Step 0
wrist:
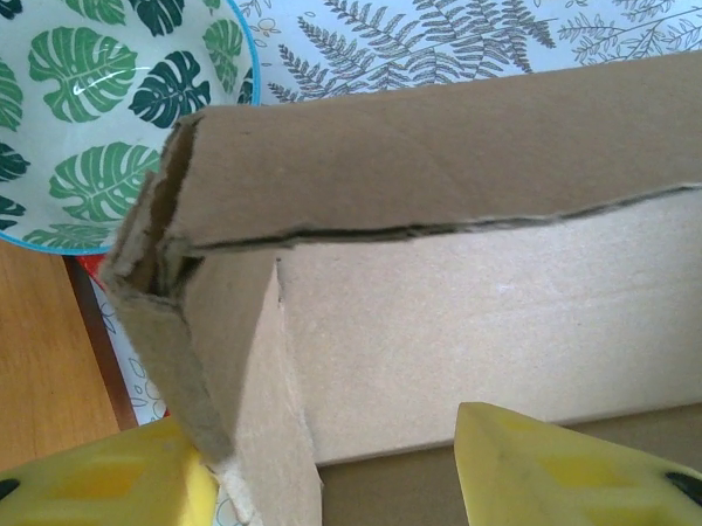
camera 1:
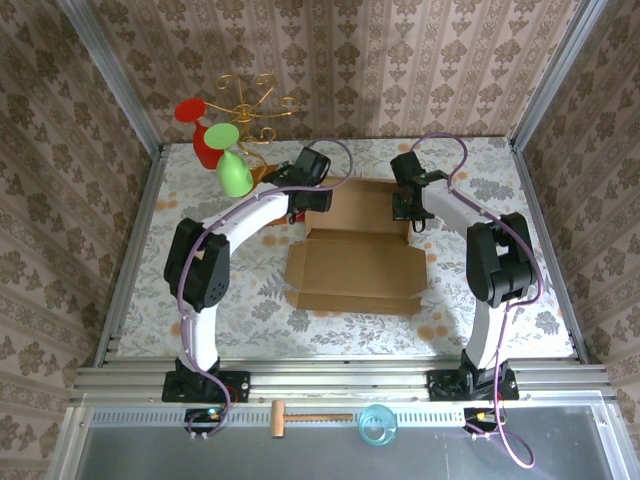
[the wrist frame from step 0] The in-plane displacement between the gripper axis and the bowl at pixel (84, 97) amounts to 115 mm to the left and 49 mm up.
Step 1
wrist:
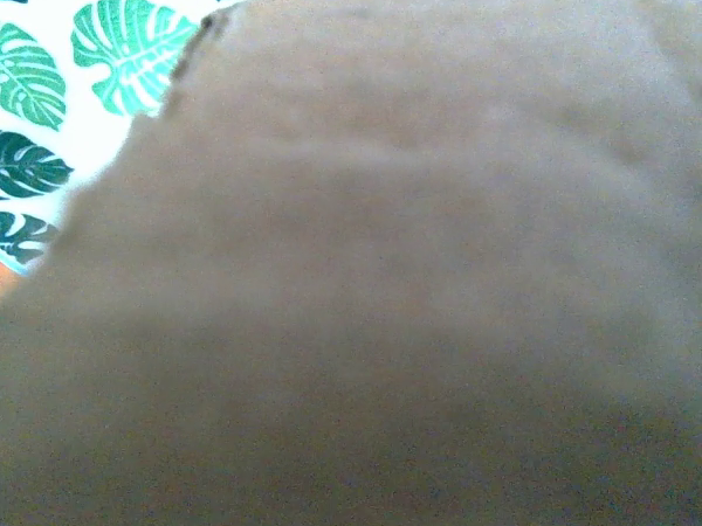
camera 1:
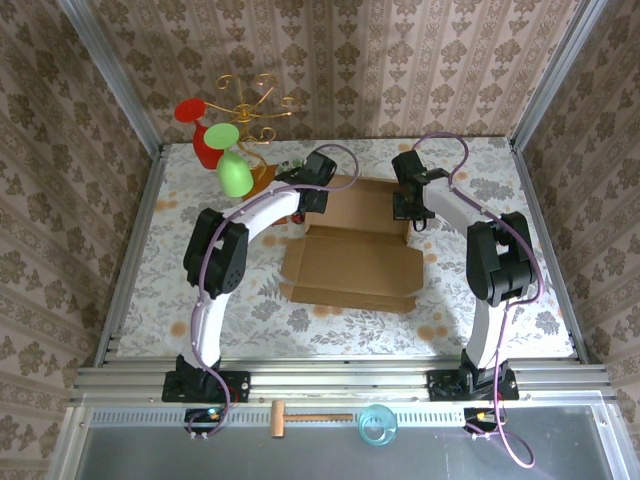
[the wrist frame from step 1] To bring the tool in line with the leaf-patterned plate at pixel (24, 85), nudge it left.
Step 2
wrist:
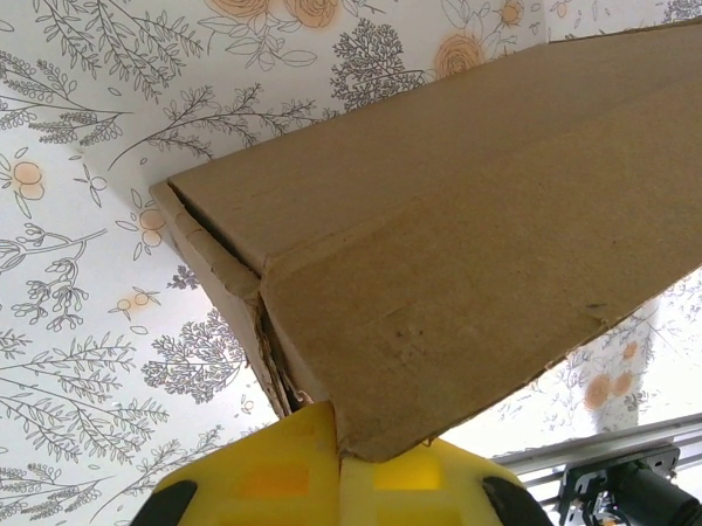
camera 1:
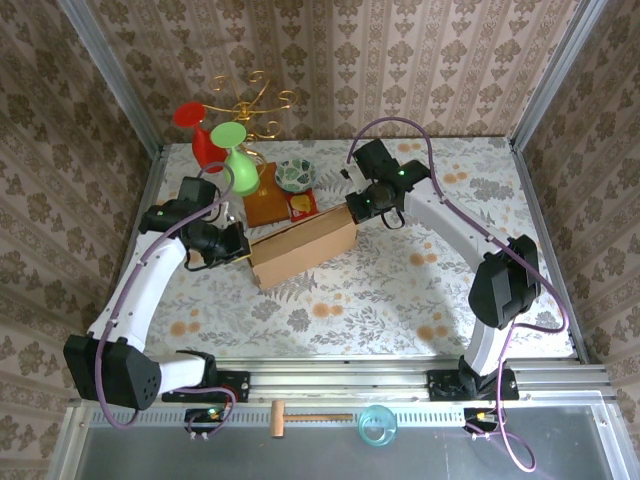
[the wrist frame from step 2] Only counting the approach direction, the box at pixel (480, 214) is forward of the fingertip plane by 46 mm.
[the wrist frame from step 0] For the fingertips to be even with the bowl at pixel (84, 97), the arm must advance 147 mm.
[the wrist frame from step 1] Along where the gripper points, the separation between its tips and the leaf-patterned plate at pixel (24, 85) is 87 mm.
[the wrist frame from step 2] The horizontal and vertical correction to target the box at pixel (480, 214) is 38 mm to the right and 30 mm up.
